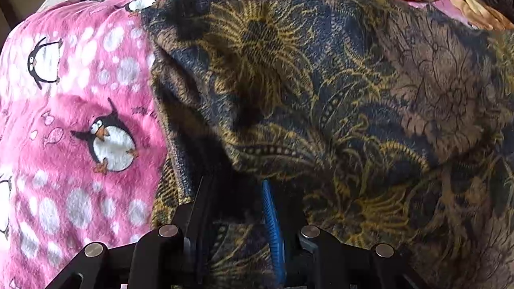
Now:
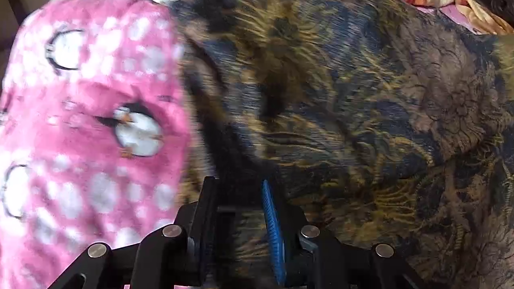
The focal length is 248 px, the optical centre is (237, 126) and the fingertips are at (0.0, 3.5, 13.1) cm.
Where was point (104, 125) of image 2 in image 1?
[80, 140]
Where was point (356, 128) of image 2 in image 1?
[342, 135]
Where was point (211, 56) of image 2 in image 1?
[183, 65]
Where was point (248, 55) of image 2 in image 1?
[221, 63]
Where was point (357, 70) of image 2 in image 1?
[341, 72]
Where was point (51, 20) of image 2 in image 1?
[32, 32]
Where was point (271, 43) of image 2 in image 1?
[246, 48]
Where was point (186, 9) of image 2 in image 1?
[157, 17]
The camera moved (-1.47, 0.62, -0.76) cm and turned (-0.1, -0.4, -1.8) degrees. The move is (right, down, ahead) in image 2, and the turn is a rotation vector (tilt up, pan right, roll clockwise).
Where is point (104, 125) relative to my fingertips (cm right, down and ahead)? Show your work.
In image 1: (80, 140)
Lens distortion: too large to triangulate
Estimated depth ≈ 15.2 cm
Right of the camera ≈ -9.1 cm
Down from the camera ≈ -0.1 cm
From the fingertips = (right, down, depth) - fingertips = (-9.1, -0.1, 15.2) - (0.0, 3.5, 13.1) = (-9.1, -3.6, 2.1) cm
Between the fingers? no
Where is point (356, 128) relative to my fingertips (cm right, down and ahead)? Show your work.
In image 1: (342, 135)
Lens distortion: too large to triangulate
Estimated depth ≈ 15.3 cm
Right of the camera ≈ 8.0 cm
Down from the camera ≈ 0.1 cm
From the fingertips = (right, down, depth) - fingertips = (8.0, 0.1, 15.3) - (0.0, 3.5, 13.1) = (8.0, -3.4, 2.2) cm
Between the fingers? no
